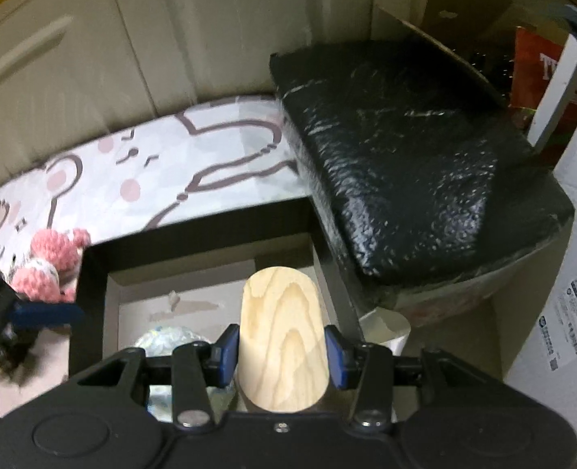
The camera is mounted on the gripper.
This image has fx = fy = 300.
Depth check: which is nearer the camera, the spot at pixel column 168, row 160 or the rounded wooden block seen at column 283, row 340? Answer in a sentence.
Answer: Of the rounded wooden block seen at column 283, row 340 and the spot at pixel column 168, row 160, the one nearer the lens is the rounded wooden block seen at column 283, row 340.
What's the camera's distance to the spot at pixel column 508, row 117? Answer in a sentence.
Answer: The distance between the lens and the spot at pixel column 508, row 117 is 25.8 cm.
Can you tell how far the spot at pixel column 425, row 317 is from the camera? Answer in a sentence.
Answer: The spot at pixel column 425, row 317 lies at roughly 28.3 cm from the camera.
